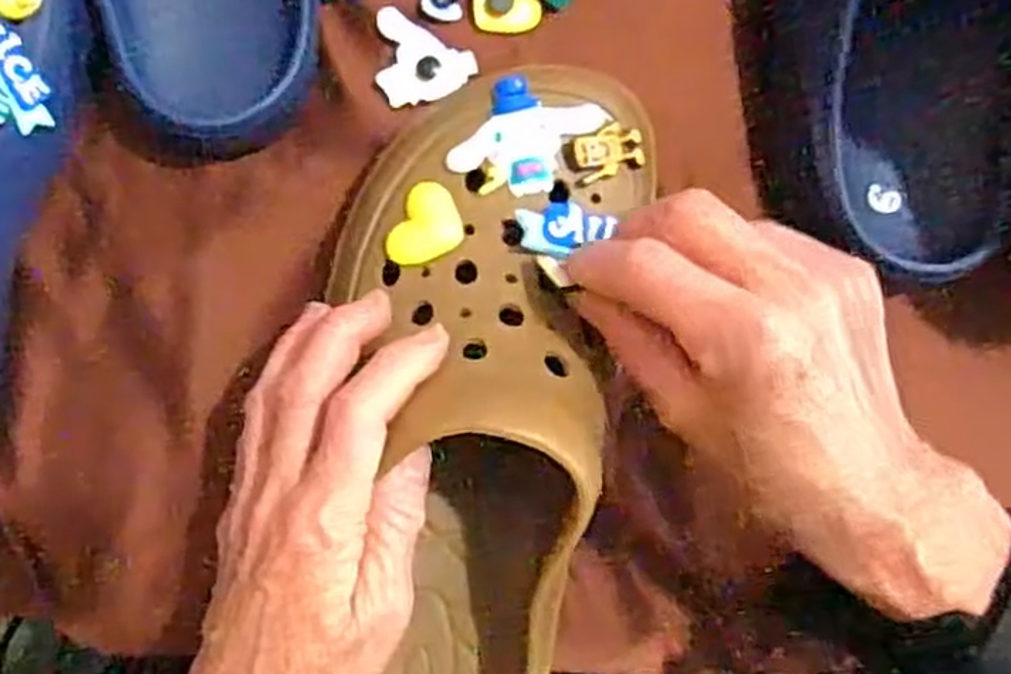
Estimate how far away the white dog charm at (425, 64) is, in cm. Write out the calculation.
Endpoints: (375, 73), (478, 72)
Real size ≈ 4.5 cm
Size in the image = √((478 - 375)² + (73 - 72)²) = 103 px
Focal length ≈ 950 px
Distance from the camera = focal length · real size / size in the image = 950 · 4.5 / 103 = 41.5 cm
